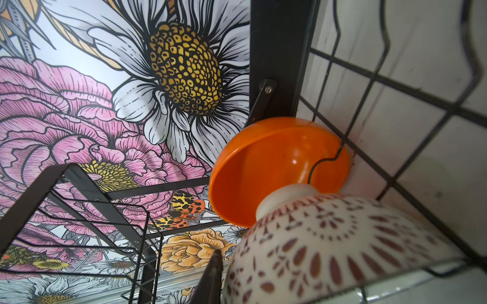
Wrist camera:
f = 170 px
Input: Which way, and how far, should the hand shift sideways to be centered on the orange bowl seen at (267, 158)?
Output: 2.9 centimetres to the right
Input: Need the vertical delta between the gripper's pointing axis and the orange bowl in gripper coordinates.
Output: 1.8 centimetres up
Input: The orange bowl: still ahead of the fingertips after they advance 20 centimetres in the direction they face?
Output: no
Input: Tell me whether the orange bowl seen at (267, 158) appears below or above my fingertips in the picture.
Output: above
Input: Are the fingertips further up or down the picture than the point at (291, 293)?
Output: up
